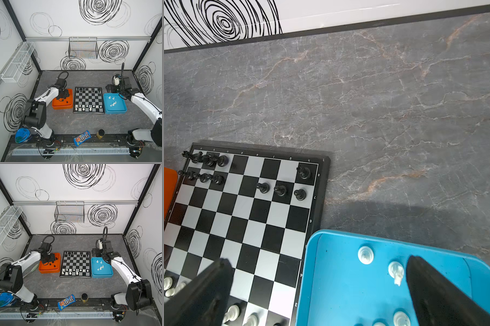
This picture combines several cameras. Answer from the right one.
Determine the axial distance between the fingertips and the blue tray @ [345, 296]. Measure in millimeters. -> 73 millimeters
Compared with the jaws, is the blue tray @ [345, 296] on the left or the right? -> right
